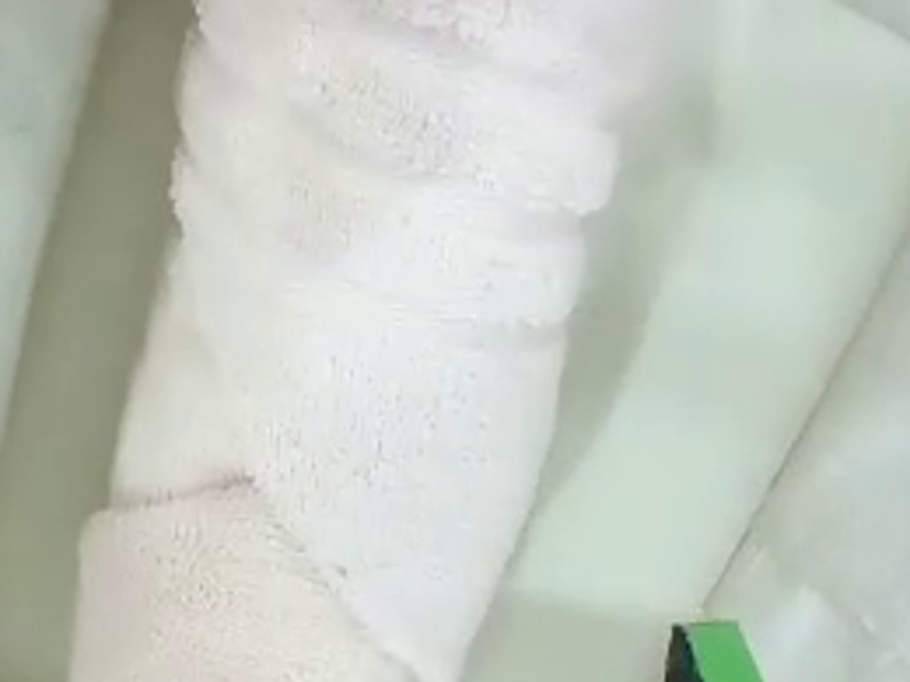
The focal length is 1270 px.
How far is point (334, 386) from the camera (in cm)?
19.5
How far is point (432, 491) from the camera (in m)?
0.204
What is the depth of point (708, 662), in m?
0.125
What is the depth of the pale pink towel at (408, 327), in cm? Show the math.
Actual span ≈ 6.7 cm
Edges: (166, 263), (565, 369)
Apparent span = √((565 - 166)² + (369 - 263)²) = 413 px
Depth = focal length × actual span / apparent span = 1270 × 6.7 / 413 = 20.6 cm
